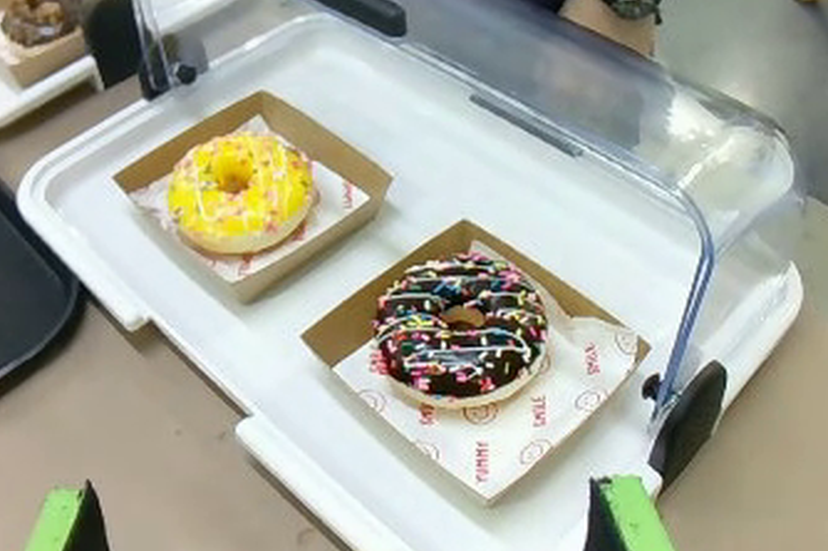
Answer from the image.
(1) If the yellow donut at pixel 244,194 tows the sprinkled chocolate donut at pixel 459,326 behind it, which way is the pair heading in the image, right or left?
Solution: left
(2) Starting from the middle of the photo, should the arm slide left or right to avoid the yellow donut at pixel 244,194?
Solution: right
